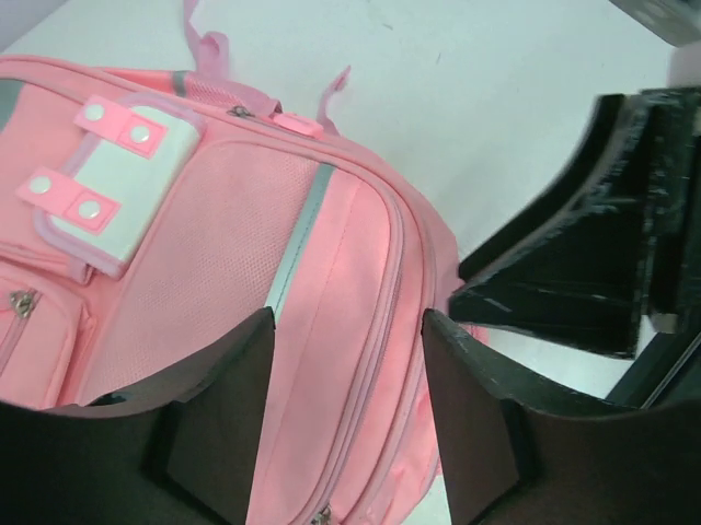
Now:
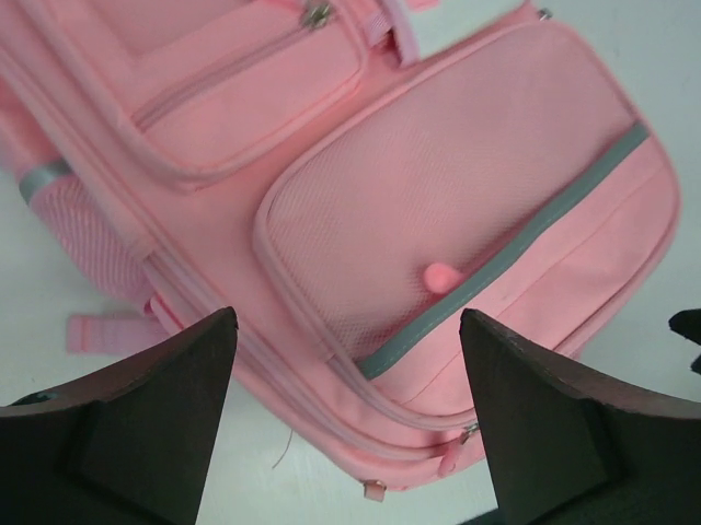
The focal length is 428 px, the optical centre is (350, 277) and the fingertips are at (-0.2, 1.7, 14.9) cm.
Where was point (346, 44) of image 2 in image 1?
[54, 310]
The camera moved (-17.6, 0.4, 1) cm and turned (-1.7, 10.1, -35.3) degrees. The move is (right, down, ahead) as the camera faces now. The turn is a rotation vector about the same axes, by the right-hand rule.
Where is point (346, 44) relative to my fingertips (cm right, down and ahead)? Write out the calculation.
Match in image 1: (54, 310)
Lens distortion: small
Without the rotation = (54, 310) rotated by (1.7, -10.1, 35.3) degrees = (-24, 72)
Parallax in x = -24 − 346 = -370 px
Pixels from centre = -24 − 350 = -374 px
Depth = (focal length × move right − pixels from centre × move ahead) / parallax = (428 × (-17.6) − (-374) × 1) / (-370) = (-7532.8 − (-374)) / (-370) = -7158.8 / (-370) = 19.3 cm
Right of the camera ≈ -0.2 cm
Down from the camera ≈ -10.7 cm
Offset = (right, down, depth) − fingertips = (-0.2, -10.7, 19.3) − (-0.2, 1.7, 14.9) = (0.0, -12.4, 4.4) cm
Is that point where the fingertips would close? no
